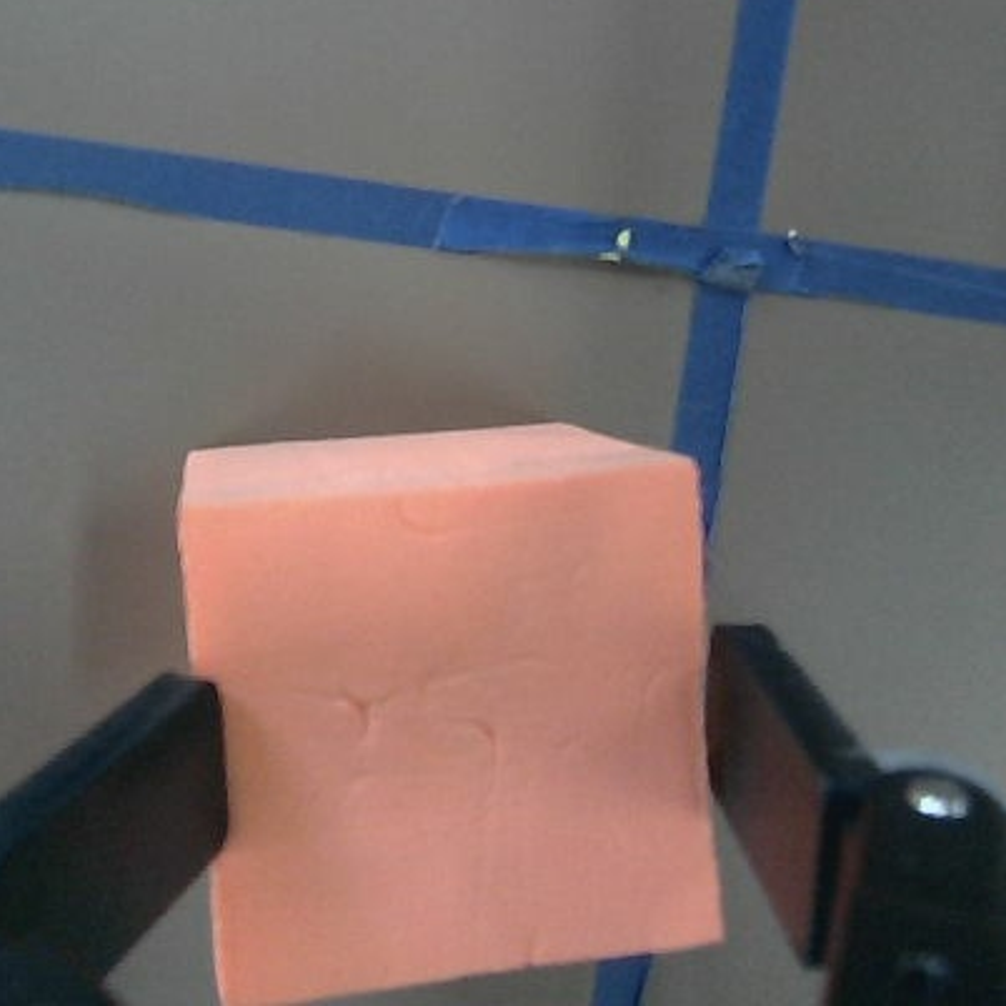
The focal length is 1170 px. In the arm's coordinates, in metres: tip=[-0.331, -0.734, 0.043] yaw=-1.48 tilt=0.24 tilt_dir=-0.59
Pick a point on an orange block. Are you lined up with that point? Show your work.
Orange block: at (449, 706)
Where the gripper would land: (452, 685)
Error right in the picture ≈ -0.004 m
Error up in the picture ≈ 0.002 m
Picture right, in the arm's axes = (cos(yaw), sin(yaw)) = (cos(-1.48), sin(-1.48)) = (0.091, -0.996)
Picture up, in the arm's axes = (-sin(yaw), cos(yaw)) = (0.996, 0.091)
Move = error right * picture right + error up * picture up = -0.004 * (0.091, -0.996) + 0.002 * (0.996, 0.091) = (0.002, 0.004) m
New position = tip + move = (-0.331, -0.734) + (0.002, 0.004) = (-0.329, -0.730) m
Distance to move = sqrt(0.002^2 + 0.004^2) = 0.004 m
Lined up (within 0.02 m)? 0.004 < 0.02, so yes
